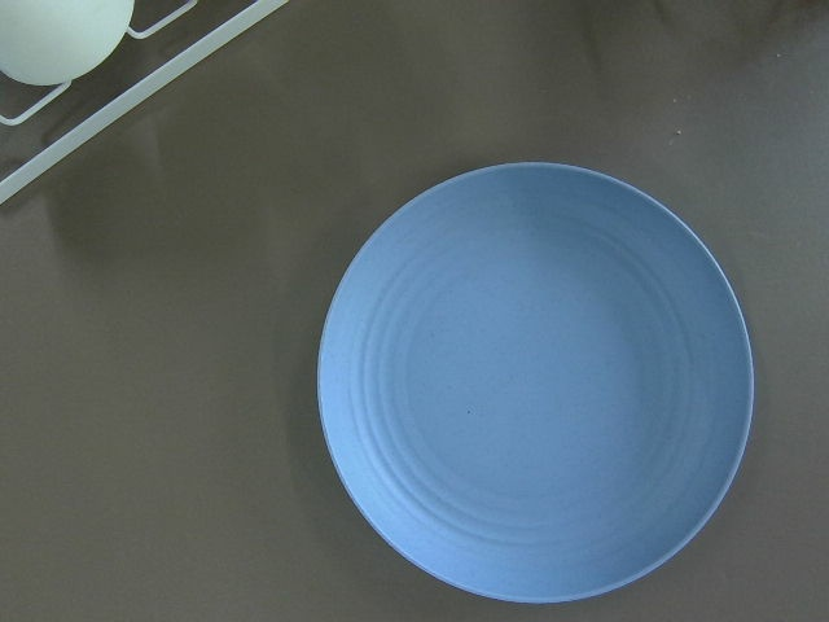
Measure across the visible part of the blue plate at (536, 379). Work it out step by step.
Actual span ~ 23.2 cm
Opposite edges: (319, 382), (751, 382)
Span in pixels = 751 - 319 = 432 px
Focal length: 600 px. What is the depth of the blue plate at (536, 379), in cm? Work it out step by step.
Depth = focal length * actual span / span in pixels = 600 * 23.2 / 432 = 32.2 cm
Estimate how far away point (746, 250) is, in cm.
34.8
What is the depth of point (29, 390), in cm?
34.3
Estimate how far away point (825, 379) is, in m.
0.339
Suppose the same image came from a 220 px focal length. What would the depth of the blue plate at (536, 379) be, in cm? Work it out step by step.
Depth = focal length * actual span / span in pixels = 220 * 23.2 / 432 = 11.8 cm
